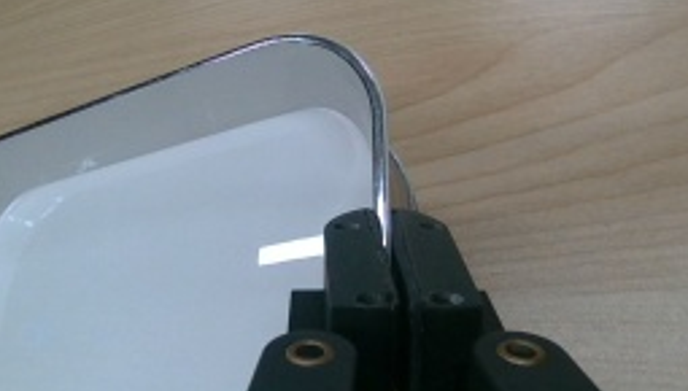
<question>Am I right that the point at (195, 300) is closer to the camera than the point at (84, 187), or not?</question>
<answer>yes</answer>
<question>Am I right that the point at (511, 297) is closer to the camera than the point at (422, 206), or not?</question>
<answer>yes</answer>
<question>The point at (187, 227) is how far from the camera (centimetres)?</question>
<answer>17.2 cm</answer>
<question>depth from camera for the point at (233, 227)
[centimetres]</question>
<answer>16.6 cm</answer>
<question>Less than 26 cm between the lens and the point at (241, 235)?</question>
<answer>yes</answer>
